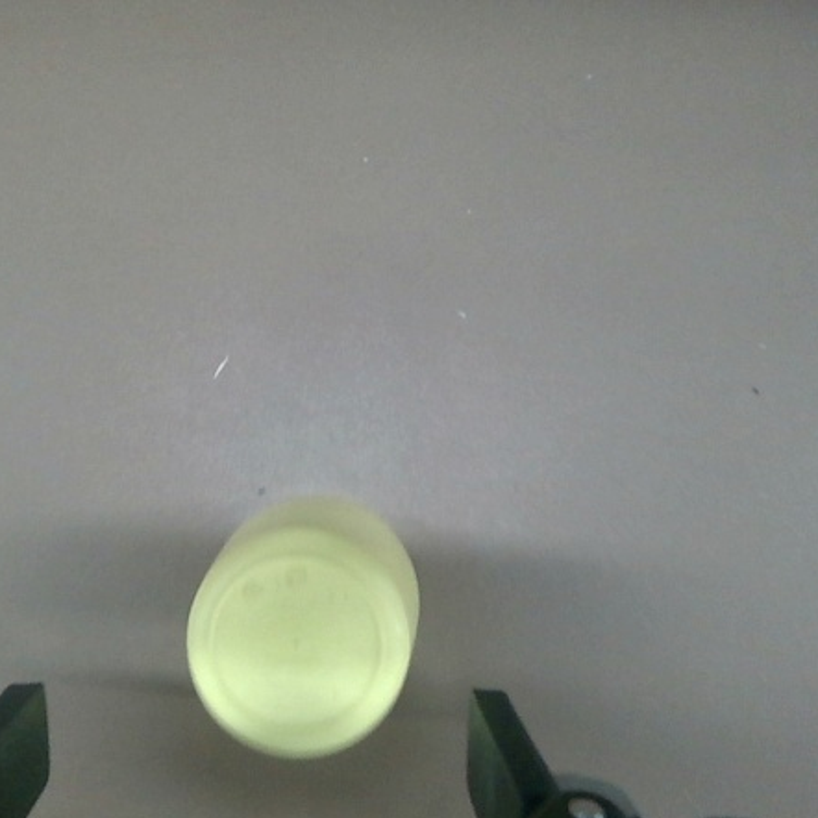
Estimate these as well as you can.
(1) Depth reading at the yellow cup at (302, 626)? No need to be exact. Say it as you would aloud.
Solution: Seventeen centimetres
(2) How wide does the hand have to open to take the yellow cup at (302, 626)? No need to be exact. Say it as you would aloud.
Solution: Six centimetres
